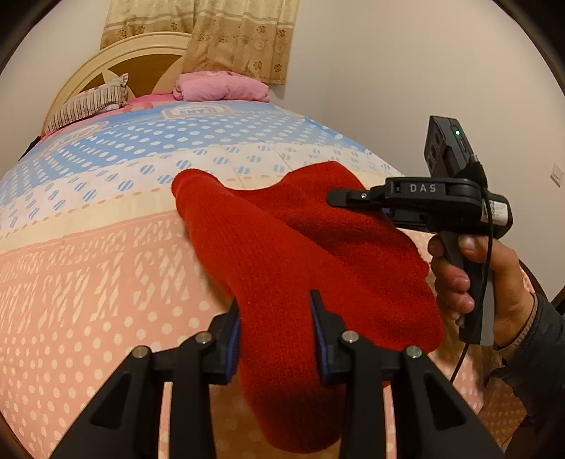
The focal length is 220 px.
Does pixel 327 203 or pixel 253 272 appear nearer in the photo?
pixel 253 272

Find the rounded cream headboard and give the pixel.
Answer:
(141, 59)

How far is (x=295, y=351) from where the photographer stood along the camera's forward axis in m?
0.083

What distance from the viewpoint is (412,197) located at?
0.137m

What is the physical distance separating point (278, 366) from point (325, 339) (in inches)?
0.94

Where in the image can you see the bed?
[88,275]

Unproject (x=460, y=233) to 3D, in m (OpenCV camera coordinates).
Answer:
(0.161, -0.007, 0.137)

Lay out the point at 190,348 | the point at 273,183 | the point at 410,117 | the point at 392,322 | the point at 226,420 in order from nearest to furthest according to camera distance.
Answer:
the point at 190,348
the point at 226,420
the point at 392,322
the point at 273,183
the point at 410,117

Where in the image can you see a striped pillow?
[88,102]

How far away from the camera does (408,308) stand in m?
0.147

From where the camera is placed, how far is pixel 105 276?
0.177 m

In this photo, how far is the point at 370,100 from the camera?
118.6 centimetres

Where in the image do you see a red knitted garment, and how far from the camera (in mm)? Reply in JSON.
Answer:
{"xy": [282, 268], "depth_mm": 119}

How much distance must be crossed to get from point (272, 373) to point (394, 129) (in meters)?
1.474

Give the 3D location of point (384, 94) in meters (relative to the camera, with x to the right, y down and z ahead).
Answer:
(0.723, -0.975, 1.056)

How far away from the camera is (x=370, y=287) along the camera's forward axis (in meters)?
0.164

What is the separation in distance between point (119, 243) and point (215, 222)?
6.21 inches

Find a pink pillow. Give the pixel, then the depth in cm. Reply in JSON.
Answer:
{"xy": [221, 86], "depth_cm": 94.0}

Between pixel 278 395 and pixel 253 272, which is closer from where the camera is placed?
pixel 278 395

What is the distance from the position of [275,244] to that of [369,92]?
1.630 m

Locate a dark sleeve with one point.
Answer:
[536,357]

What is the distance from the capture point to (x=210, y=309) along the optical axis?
0.177m

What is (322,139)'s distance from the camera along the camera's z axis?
616mm
